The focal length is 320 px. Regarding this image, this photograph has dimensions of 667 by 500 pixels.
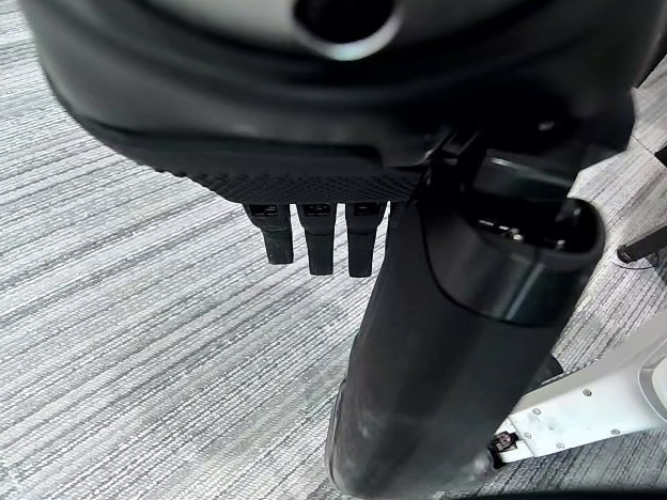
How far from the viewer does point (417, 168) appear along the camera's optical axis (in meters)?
0.065

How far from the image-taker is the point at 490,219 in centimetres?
6.0

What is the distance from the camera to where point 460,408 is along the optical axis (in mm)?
74

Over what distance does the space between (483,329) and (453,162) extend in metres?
0.032

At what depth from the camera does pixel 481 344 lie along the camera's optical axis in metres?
0.062

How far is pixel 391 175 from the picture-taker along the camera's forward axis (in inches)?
2.65

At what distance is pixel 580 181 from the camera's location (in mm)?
525

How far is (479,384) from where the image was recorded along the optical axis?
0.069 m

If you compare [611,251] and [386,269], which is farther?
[611,251]

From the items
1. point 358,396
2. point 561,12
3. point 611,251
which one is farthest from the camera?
point 611,251

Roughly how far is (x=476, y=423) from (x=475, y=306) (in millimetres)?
37

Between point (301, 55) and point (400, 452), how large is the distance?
0.097 meters

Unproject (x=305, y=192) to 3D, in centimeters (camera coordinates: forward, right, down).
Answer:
(8.0, -0.7, -1.4)

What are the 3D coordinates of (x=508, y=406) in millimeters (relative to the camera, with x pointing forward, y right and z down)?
(73, 41, 37)

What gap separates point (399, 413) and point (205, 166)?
75 mm

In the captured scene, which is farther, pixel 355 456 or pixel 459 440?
pixel 355 456

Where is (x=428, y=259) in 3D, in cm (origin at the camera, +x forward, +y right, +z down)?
(6.2, 1.8, 0.2)

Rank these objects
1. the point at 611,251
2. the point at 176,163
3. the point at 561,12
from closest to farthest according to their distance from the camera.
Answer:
the point at 561,12 < the point at 176,163 < the point at 611,251

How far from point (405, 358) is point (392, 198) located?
1.48 inches

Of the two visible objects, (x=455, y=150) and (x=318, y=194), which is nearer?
(x=455, y=150)

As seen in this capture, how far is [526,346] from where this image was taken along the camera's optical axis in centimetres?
6.2

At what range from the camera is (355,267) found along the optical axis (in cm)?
16.5

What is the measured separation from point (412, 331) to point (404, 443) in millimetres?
39
